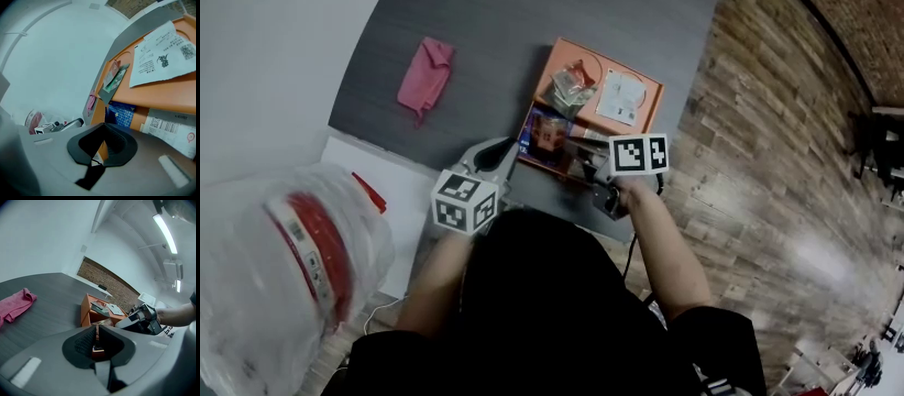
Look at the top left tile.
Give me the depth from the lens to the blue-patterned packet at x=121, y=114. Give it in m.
0.142 m.
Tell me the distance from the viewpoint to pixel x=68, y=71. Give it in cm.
53.7 cm.
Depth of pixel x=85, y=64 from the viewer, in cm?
58.4 cm.
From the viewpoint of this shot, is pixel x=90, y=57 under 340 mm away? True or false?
False.
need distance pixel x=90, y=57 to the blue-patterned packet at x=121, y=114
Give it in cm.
69.2 cm.
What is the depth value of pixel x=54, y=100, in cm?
53.0 cm.
